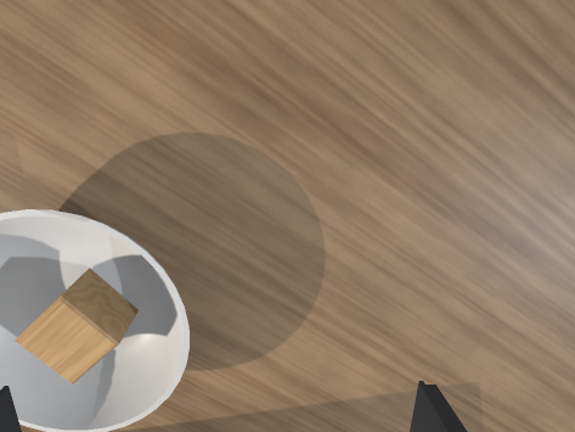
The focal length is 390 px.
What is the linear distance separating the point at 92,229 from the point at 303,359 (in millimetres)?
146

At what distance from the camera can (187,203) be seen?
0.208 metres

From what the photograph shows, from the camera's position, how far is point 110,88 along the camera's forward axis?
189 millimetres

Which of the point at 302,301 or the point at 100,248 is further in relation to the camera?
the point at 302,301

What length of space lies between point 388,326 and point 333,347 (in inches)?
1.42

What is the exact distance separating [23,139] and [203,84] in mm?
96

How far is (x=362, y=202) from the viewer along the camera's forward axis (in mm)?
216

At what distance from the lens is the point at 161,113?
7.66 inches

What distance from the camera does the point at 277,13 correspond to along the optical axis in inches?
7.37

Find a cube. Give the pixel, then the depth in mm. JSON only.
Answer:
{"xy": [79, 326], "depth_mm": 179}

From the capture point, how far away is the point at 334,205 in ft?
0.704

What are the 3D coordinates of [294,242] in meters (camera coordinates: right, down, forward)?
(0.004, 0.015, 0.219)

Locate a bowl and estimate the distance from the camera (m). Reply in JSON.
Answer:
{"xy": [20, 285], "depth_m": 0.207}

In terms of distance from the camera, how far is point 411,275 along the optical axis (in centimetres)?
23.0

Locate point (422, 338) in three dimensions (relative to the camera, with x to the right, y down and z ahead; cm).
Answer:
(8.5, 7.7, 24.3)

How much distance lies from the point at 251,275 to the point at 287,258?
2.4 cm

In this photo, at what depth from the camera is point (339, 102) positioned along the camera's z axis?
7.89 inches
